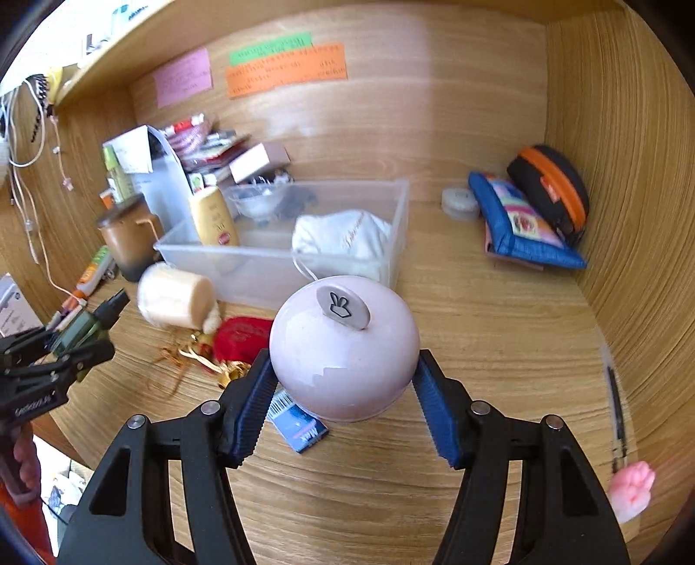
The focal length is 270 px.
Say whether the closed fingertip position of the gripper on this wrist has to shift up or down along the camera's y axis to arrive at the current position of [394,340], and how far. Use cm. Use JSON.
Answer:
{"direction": "up", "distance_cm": 1.8}

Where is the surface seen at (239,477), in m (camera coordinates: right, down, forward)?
(-0.069, 0.126, 0.136)

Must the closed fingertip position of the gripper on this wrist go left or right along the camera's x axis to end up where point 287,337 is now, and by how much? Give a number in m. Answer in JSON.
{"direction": "left", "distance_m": 0.021}

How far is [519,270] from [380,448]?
0.832 feet

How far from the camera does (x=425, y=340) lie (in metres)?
0.214

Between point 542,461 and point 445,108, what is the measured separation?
16.49 inches

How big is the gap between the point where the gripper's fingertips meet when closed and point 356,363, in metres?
0.045

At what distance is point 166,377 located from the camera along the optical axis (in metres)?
0.199

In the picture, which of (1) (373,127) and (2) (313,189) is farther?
(1) (373,127)

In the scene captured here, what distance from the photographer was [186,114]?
36.6cm

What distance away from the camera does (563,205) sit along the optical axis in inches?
8.12

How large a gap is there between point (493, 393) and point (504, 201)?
0.722 feet

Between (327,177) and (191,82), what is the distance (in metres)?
0.330

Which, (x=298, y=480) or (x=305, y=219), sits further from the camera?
(x=305, y=219)

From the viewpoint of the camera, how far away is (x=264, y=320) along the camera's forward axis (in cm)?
23.6

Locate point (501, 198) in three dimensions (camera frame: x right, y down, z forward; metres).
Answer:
(0.191, -0.109, 0.270)

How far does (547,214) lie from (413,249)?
172 millimetres

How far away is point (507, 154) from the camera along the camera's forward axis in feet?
1.066

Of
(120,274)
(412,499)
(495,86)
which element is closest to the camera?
(412,499)

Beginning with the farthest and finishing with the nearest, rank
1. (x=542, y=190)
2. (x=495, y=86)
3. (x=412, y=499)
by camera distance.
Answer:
(x=495, y=86), (x=542, y=190), (x=412, y=499)

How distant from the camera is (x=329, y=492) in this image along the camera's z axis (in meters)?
0.130

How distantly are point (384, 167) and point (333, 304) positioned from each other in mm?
368

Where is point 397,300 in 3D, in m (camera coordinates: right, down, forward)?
(0.021, 0.005, 0.105)

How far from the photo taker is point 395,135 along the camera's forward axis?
0.356 m

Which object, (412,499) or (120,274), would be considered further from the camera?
(120,274)

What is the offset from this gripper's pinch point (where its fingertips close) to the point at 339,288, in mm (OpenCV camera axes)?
(-3, -37, -38)

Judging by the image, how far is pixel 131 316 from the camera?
0.872 ft
